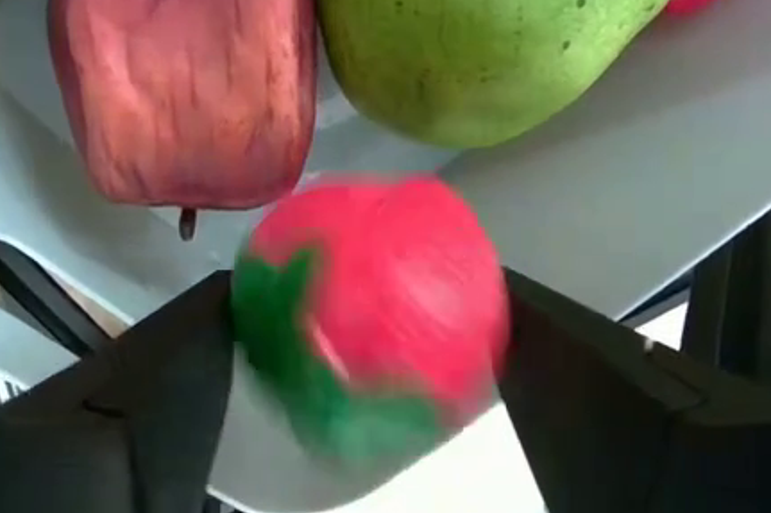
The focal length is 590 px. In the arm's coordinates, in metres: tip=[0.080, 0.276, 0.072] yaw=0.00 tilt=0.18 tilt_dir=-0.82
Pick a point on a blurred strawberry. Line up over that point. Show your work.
Blurred strawberry: pixel (372, 338)
Where the gripper would land: (373, 302)
Offset right in the image: about -0.006 m
Offset up in the image: about 0.012 m (measured parallel to the ground, though from here the point appears below the landing spot)
Image right, in the arm's axes = (cos(yaw), sin(yaw)) = (cos(0.00), sin(0.00)) = (1.000, 0.000)
Image up, in the arm's axes = (-sin(yaw), cos(yaw)) = (0.000, 1.000)
Move = offset right * image right + offset up * image up = -0.006 * (1.000, 0.000) + 0.012 * (0.000, 1.000) = (-0.006, 0.012) m
Goal = tip + move = (0.080, 0.276) + (-0.006, 0.012) = (0.074, 0.288) m
Length of the move = sqrt((-0.006)^2 + 0.012^2) = 0.013 m
Already lined up (within 0.02 m)? 0.013 < 0.02, so yes
